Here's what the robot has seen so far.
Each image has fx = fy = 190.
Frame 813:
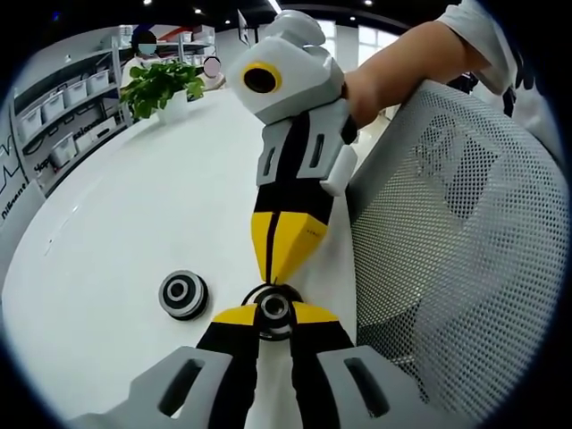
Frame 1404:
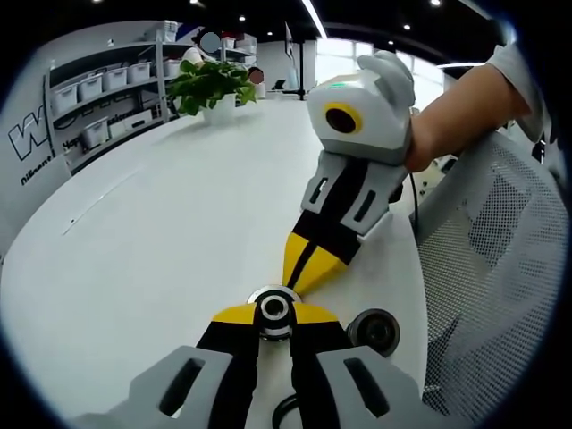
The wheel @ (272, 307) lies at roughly 12.9 centimeters from the camera.
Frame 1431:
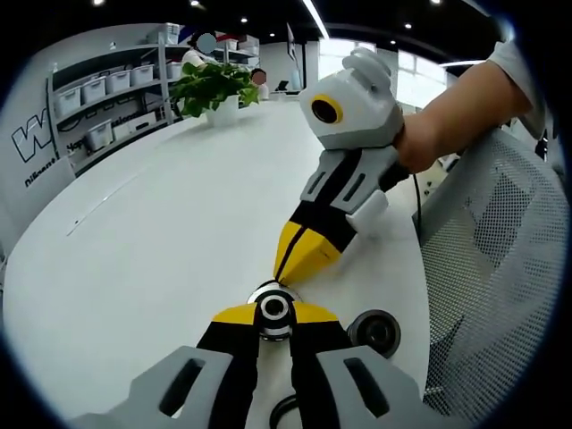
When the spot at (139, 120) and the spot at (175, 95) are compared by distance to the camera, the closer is the spot at (175, 95).
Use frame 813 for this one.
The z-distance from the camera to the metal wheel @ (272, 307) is 12.8 centimeters.
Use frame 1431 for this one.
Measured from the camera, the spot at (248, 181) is 30.1 centimeters away.
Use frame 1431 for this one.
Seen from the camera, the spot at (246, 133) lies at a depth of 55.0 centimeters.
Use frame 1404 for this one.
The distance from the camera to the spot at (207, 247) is 18.9 centimeters.
